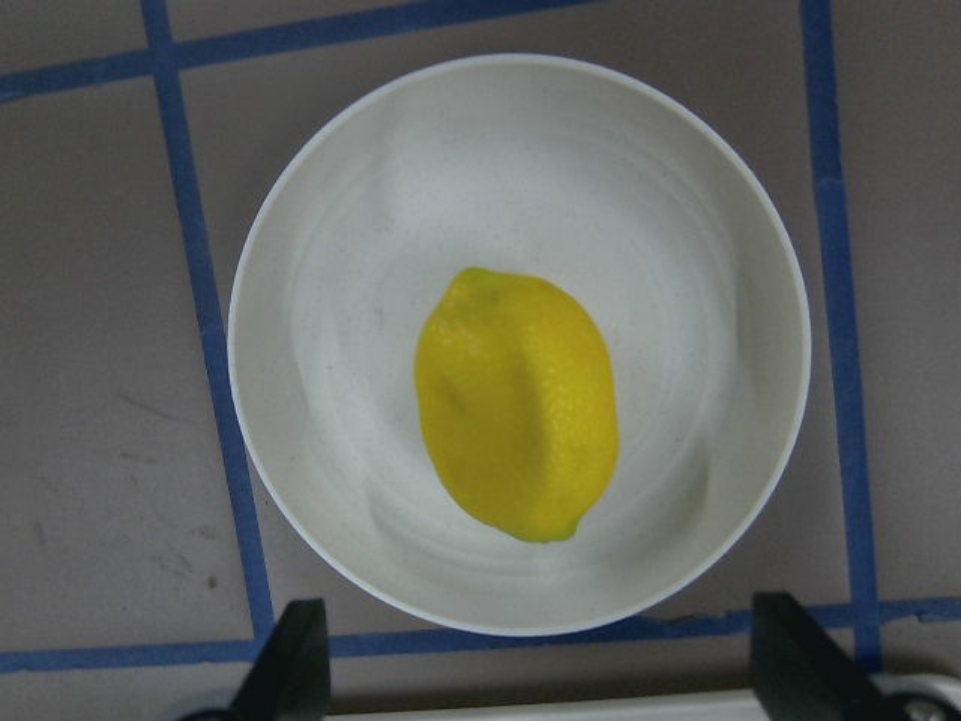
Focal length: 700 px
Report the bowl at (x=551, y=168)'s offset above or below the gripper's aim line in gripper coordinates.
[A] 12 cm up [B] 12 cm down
[A]
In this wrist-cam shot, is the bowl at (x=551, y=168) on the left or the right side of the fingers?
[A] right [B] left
[A]
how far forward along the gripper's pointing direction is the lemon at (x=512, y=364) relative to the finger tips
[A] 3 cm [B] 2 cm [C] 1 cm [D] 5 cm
[D]
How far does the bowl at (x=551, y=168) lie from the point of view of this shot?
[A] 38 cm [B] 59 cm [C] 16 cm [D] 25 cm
[D]
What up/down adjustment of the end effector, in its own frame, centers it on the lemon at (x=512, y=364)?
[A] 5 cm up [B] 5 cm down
[A]
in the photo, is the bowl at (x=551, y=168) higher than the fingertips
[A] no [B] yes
[B]
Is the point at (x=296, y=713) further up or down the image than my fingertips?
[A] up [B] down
[B]
